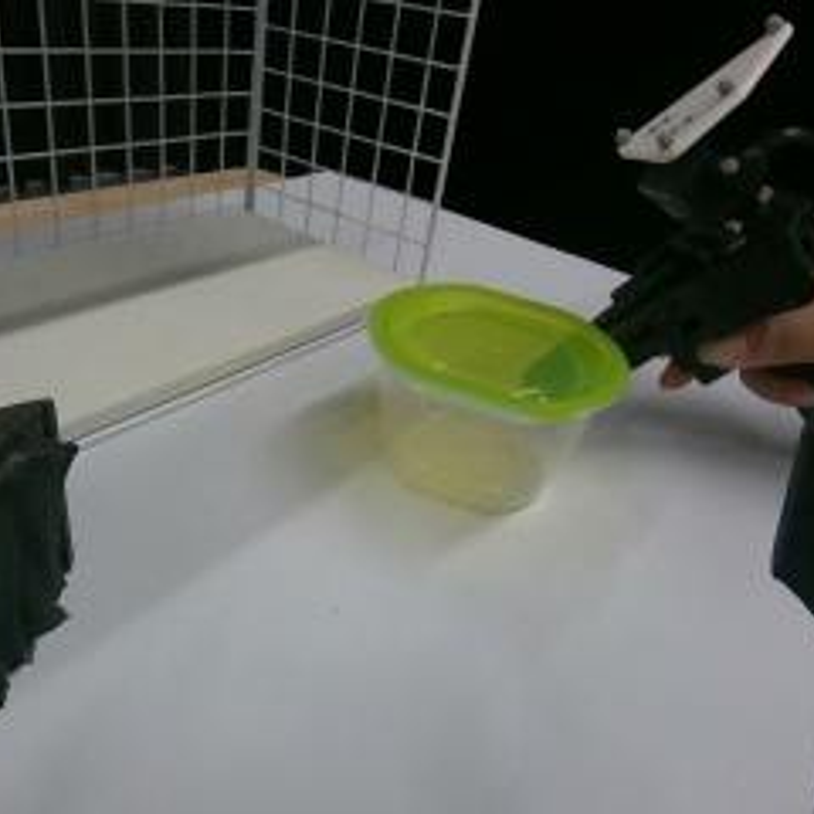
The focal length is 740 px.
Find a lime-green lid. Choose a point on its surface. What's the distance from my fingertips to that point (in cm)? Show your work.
Where the fingertips would meet: pixel (415, 456), depth ≈ 11.4 cm
Lime-green lid: pixel (500, 347), depth ≈ 33.5 cm
Forward = object depth − fingertip depth = 33.5 − 11.4 = 22.1 cm
Right of the fingertips ≈ 5.7 cm
Down from the fingertips ≈ -3.5 cm
Straight-line distance = √(forward² + right² + down²) = √(22.1² + 5.7² + (-3.5)²) = 23.1 cm
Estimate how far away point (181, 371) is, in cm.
33.4
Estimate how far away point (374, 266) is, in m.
0.480
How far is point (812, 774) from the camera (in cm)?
21.6
